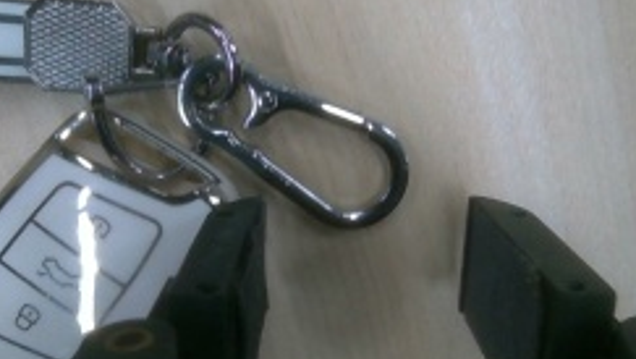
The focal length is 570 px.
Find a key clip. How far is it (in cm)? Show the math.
Pixel: (273, 98)
Opposite edges: (179, 95), (402, 194)
Apparent size = √((402 − 179)² + (194 − 95)²) = 244 px
Real size ≈ 4.8 cm
Depth = focal length × real size / apparent size = 570 × 4.8 / 244 = 11.2 cm
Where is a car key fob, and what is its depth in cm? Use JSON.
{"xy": [66, 263], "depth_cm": 11.7}
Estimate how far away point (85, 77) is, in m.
0.108
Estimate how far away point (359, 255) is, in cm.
12.3
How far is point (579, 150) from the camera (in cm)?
11.6
